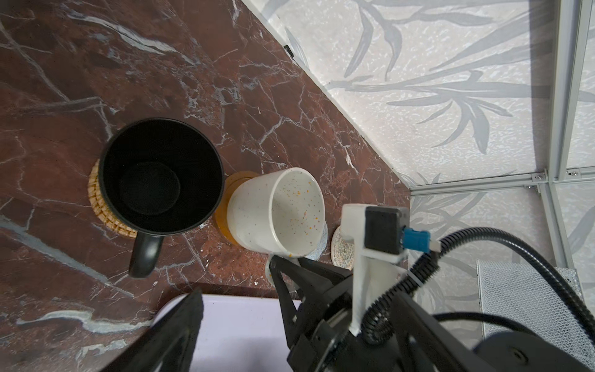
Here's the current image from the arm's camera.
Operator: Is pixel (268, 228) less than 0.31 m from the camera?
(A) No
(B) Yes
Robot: (B) Yes
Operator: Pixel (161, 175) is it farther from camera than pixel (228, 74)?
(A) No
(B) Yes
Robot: (A) No
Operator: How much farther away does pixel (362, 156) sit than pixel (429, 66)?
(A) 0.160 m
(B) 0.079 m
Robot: (A) 0.160 m
